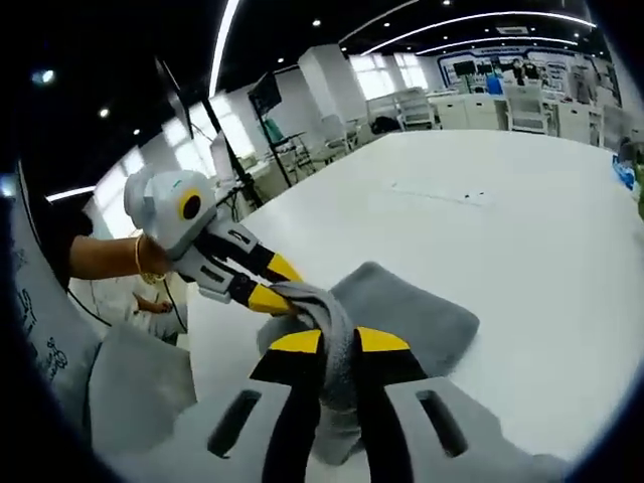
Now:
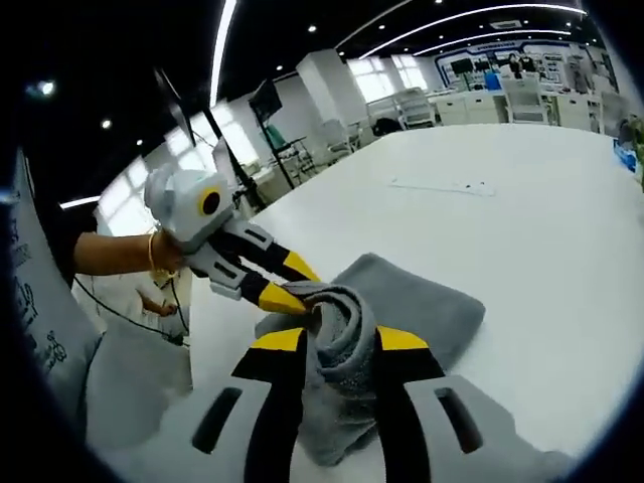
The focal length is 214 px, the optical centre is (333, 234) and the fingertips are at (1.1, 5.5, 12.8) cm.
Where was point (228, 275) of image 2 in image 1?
[216, 279]
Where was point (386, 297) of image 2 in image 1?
[387, 306]
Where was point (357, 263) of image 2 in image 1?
[359, 271]
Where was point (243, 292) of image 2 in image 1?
[232, 295]
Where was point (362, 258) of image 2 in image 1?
[364, 266]
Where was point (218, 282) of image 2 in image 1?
[206, 287]
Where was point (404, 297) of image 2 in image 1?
[403, 307]
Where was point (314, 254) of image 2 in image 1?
[311, 254]
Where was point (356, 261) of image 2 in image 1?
[358, 268]
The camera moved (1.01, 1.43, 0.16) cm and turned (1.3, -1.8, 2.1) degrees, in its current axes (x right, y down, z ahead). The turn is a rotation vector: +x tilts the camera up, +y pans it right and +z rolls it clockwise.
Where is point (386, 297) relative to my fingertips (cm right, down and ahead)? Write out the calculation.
Match in image 1: (387, 306)
Lens distortion: small
With the camera's turn undone = (387, 306) rotated by (-1.3, 1.8, -2.1) degrees = (397, 310)
Shift in y = 310 - 297 = 13 px
Pixels from centre = 310 - 234 = 76 px
Depth = (focal length * move down - pixels from centre * move ahead) / shift = (214 * 1.43 - 76 * 0.16) / 13 = (306.02 - 12.16) / 13 = 293.86 / 13 = 22.6 cm
Right of the camera ≈ 6.0 cm
Down from the camera ≈ 7.0 cm
Offset = (right, down, depth) - fingertips = (6.0, 7.0, 22.6) - (1.1, 5.5, 12.8) = (4.9, 1.5, 9.8) cm
Between the fingers? no
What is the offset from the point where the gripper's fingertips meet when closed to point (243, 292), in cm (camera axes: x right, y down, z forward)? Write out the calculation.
Match in image 1: (232, 295)
Lens distortion: too large to triangulate
Estimated depth ≈ 18.1 cm
Right of the camera ≈ -8.4 cm
Down from the camera ≈ 5.3 cm
Offset = (right, down, depth) - fingertips = (-8.4, 5.3, 18.1) - (1.1, 5.5, 12.8) = (-9.5, -0.2, 5.3) cm
Between the fingers? no
